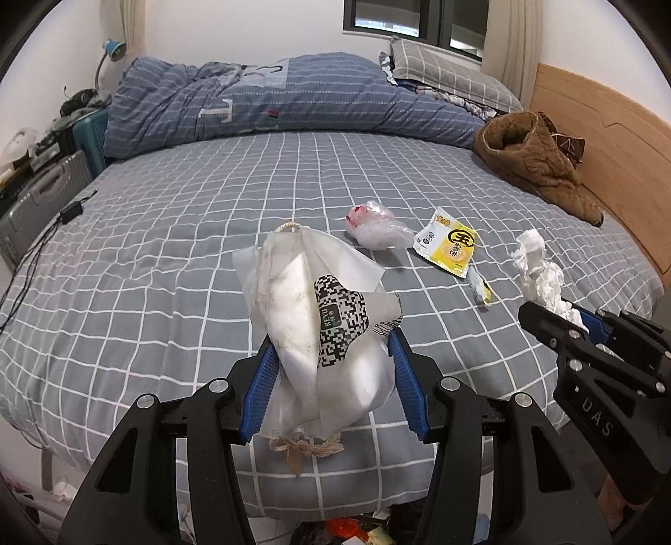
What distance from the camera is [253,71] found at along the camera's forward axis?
0.70m

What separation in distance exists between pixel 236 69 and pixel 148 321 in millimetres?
994

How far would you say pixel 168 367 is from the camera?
0.630 feet

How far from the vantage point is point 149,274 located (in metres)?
0.28

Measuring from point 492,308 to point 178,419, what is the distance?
12.37 inches

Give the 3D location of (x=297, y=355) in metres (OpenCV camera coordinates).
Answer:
(-0.013, 0.029, 0.089)

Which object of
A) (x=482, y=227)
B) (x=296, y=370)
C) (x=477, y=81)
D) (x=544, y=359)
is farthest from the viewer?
(x=477, y=81)

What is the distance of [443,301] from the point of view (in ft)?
0.90

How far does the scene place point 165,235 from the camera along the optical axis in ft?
1.10

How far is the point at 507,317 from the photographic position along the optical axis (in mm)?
253

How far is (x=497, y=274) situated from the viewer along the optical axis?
313mm

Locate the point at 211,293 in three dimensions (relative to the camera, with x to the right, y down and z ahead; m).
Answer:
(-0.134, 0.020, 0.262)

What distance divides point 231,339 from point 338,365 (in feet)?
0.56

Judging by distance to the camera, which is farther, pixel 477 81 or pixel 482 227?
pixel 477 81

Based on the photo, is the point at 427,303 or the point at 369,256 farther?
the point at 369,256

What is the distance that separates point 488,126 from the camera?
60.7 centimetres

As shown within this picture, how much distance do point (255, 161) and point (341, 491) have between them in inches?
25.92
